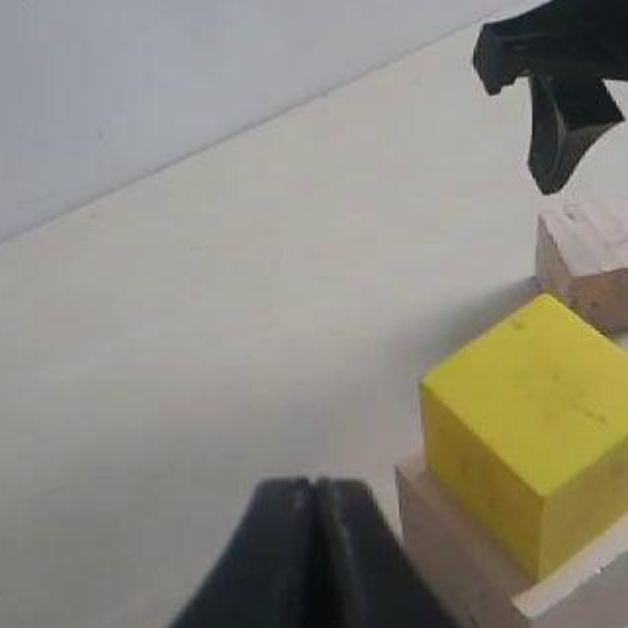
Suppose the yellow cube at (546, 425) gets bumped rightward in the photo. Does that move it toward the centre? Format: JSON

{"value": "no"}

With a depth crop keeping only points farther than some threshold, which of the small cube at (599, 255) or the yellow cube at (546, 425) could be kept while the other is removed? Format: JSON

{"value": "the small cube"}

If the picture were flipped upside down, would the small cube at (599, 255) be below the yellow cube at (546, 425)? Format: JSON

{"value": "yes"}

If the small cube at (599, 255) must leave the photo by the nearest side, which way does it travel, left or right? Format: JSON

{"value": "right"}

